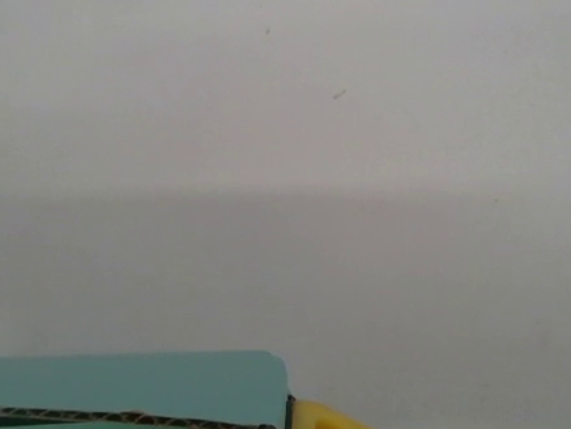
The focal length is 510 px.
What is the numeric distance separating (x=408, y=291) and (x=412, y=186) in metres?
0.049

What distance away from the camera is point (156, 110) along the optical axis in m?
0.268

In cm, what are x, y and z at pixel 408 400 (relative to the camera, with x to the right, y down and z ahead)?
(4.7, 7.1, 19.1)

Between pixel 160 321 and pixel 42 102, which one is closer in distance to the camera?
pixel 160 321

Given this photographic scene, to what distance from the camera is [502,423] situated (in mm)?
184

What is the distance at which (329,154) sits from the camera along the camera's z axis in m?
0.243

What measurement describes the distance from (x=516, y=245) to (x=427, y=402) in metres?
0.076

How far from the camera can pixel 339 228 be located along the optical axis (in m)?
0.226

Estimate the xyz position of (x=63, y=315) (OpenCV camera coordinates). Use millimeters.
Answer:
(-98, 45, 222)

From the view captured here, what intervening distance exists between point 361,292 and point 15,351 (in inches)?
5.98

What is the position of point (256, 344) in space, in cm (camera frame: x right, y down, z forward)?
(-1.2, 5.3, 20.7)

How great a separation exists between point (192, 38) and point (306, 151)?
0.326 feet

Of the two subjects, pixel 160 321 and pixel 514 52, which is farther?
pixel 514 52

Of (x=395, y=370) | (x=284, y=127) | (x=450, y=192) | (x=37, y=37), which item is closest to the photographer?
(x=395, y=370)

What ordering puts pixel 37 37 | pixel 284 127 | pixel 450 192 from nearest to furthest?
pixel 450 192, pixel 284 127, pixel 37 37

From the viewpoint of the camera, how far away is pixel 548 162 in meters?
0.229

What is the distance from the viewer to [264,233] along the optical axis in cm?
22.9

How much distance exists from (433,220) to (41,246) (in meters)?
0.181

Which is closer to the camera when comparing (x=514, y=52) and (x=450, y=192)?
(x=450, y=192)

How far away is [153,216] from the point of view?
239 mm

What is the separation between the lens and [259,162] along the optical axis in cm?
24.6

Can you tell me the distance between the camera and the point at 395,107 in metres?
0.251

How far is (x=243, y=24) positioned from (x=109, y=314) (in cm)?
17.2
